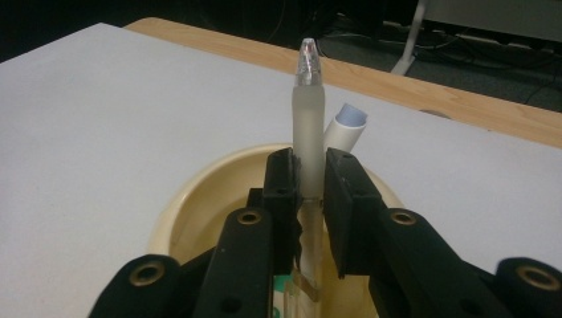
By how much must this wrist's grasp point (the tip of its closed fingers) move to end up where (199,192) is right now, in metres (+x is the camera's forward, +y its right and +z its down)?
(0.006, -0.042, 0.007)

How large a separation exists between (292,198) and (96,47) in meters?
0.486

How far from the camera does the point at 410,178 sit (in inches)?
9.44

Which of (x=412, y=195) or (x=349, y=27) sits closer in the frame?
(x=412, y=195)

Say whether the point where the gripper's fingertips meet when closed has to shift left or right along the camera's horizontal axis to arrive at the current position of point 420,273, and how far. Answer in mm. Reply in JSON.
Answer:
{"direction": "right", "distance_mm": 17}

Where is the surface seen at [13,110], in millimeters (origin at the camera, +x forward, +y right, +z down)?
(323, -301, -54)

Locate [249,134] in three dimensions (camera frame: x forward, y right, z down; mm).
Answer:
(282, -30, -24)

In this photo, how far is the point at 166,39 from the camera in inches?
19.19

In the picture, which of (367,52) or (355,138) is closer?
(355,138)

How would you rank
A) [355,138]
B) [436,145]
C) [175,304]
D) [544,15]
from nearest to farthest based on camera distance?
[175,304]
[355,138]
[436,145]
[544,15]

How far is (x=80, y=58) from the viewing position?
1.330ft

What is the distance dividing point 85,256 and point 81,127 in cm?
15.7

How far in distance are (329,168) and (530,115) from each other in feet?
1.173

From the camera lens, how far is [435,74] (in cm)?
152.6

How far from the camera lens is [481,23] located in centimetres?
131.5

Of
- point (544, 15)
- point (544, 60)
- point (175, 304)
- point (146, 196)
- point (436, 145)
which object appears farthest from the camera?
point (544, 60)

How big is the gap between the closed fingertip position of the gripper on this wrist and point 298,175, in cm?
2.1

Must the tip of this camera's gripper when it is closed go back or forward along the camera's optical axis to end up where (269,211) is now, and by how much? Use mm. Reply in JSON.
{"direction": "back", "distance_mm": 36}

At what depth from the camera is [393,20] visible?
1.692m

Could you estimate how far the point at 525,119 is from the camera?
317mm

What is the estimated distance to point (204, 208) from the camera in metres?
0.124

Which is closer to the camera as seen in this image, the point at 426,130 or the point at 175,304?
the point at 175,304

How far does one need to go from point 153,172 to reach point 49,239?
0.085m

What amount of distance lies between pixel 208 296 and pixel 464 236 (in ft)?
0.693

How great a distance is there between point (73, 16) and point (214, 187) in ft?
2.263

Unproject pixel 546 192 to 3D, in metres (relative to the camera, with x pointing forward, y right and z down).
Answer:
(0.225, 0.210, 0.027)

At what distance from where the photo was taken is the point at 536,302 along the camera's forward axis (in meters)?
0.049
